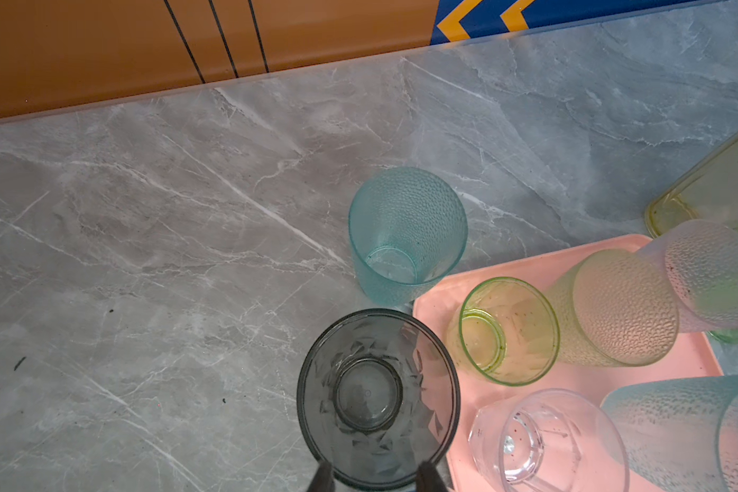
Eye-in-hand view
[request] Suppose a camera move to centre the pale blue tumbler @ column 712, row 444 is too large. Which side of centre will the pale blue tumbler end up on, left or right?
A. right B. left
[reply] B.
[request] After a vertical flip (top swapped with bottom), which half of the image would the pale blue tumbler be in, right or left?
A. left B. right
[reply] B.
